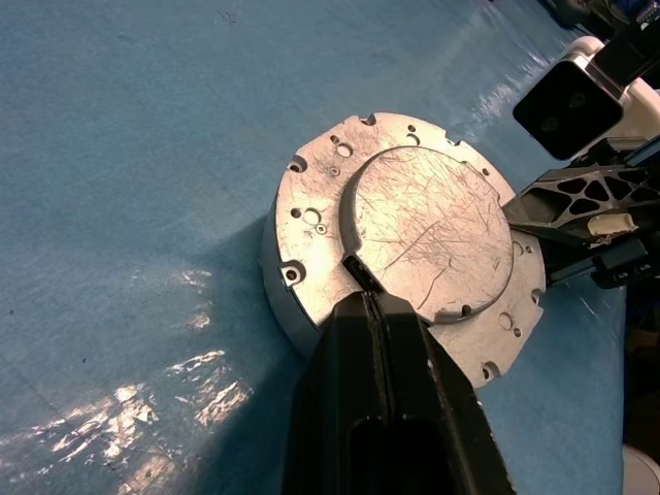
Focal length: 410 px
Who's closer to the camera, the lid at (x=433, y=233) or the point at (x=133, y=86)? lid at (x=433, y=233)
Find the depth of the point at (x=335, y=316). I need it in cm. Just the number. 8.7
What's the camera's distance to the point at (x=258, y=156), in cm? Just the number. 16.6
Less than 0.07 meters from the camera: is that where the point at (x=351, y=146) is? No
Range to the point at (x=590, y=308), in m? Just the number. 0.234
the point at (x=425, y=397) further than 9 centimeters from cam No
